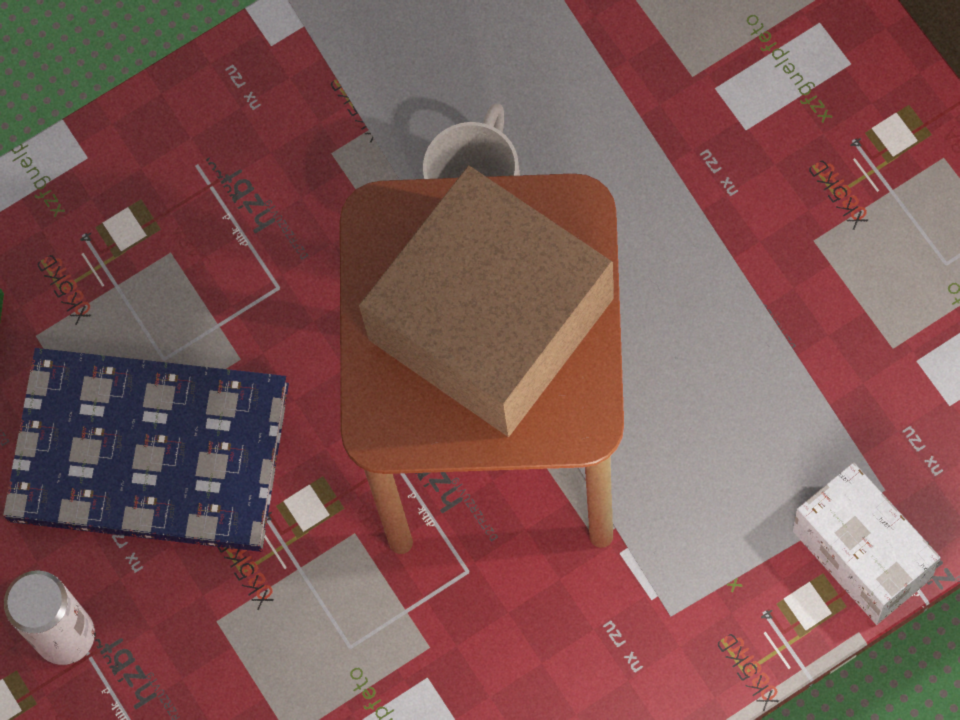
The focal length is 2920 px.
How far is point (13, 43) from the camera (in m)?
3.695
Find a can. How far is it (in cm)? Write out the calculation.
Location: (49, 617)
Edges: (26, 638), (72, 597)
Apparent size = sqrt((72 - 26)**2 + (638 - 597)**2) = 62 px
Actual size ~ 5.0 cm
Distance = focal length * actual size / apparent size = 2920 * 5.0 / 62 = 235.5 cm
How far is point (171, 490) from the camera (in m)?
2.541
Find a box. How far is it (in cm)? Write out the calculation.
Location: (865, 543)
Edges: (819, 491), (911, 594)
Apparent size = sqrt((911 - 819)**2 + (594 - 491)**2) = 138 px
Actual size ~ 11.6 cm
Distance = focal length * actual size / apparent size = 2920 * 11.6 / 138 = 245.4 cm
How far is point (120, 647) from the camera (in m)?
2.523
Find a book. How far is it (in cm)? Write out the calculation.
Location: (147, 449)
Edges: (19, 434), (275, 464)
Apparent size = sqrt((275 - 19)**2 + (464 - 434)**2) = 258 px
Actual size ~ 22.9 cm
Distance = focal length * actual size / apparent size = 2920 * 22.9 / 258 = 259.2 cm
